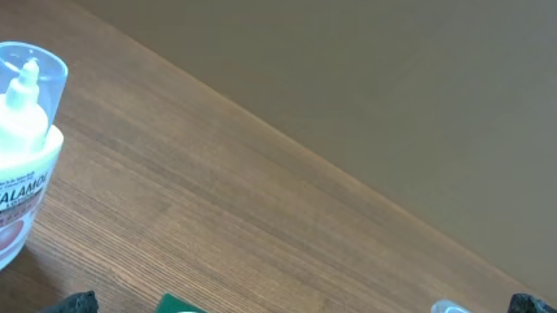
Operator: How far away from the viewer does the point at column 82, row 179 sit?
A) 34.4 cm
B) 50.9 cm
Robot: A)
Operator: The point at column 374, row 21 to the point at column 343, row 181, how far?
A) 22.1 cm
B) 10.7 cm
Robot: A)
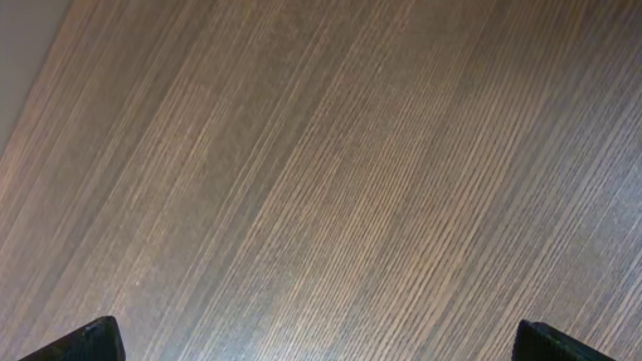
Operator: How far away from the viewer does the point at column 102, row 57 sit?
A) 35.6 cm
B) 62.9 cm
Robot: A)
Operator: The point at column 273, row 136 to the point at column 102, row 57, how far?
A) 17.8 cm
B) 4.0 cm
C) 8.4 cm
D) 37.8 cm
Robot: A)
